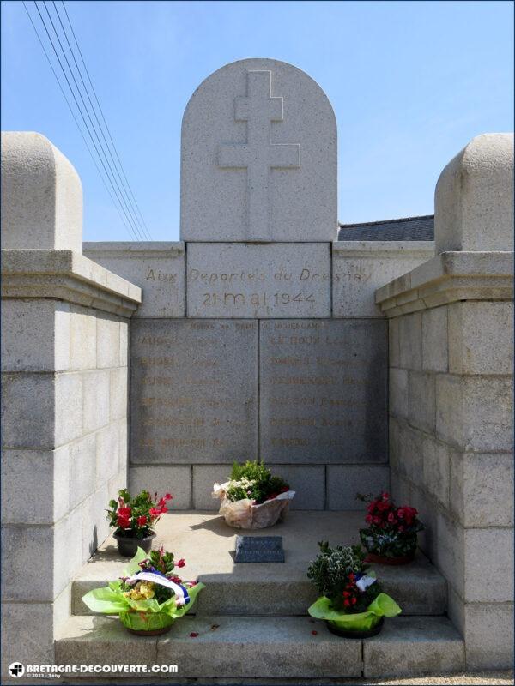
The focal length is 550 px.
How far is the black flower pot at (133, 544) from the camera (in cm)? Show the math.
Opposite edges: (113, 537), (155, 535)
Real span ~ 35.5 cm
Span in the image = sqrt((155 - 113)**2 + (537 - 535)**2) = 42 px
Distance from the camera = focal length * real span / span in the image = 550 * 35.5 / 42 = 464.9 cm
